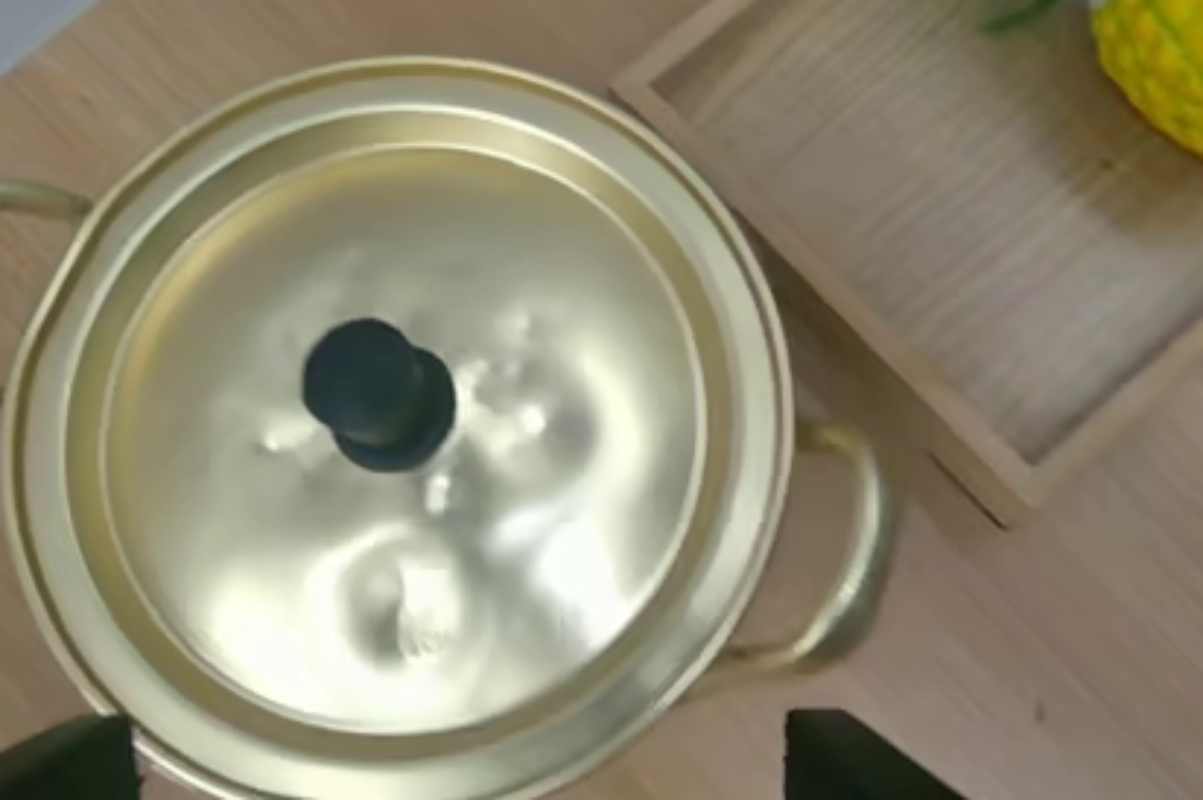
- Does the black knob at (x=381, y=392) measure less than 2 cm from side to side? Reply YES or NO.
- NO.
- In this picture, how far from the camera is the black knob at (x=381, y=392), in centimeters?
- 21.6 cm.
